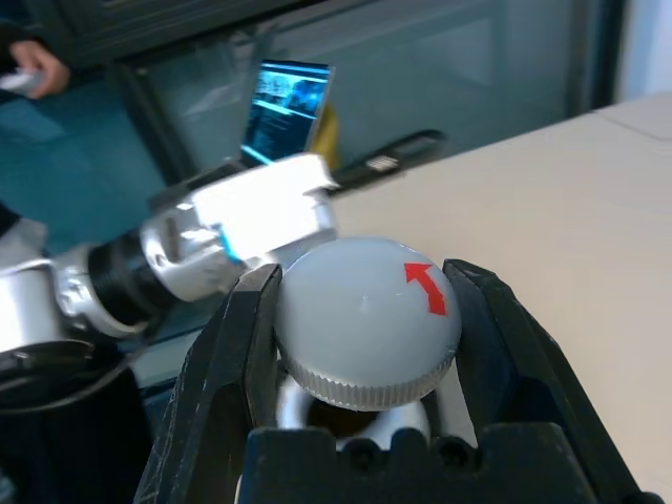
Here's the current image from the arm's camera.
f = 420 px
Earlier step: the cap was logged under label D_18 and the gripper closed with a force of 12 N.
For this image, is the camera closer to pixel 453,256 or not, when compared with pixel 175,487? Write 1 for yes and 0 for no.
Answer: 0
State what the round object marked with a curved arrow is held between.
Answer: It is held between the black jaws of the gripper.
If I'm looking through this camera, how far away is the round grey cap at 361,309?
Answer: 10.6 cm
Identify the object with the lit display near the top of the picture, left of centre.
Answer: It is a screen, like that of a phone or tablet, showing a blue and black image.
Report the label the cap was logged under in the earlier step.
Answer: D_18
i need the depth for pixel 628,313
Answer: 34.5 cm
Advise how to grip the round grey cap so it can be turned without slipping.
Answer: Grip it by the ridged rim on opposite sides and keep the hold steady while turning.
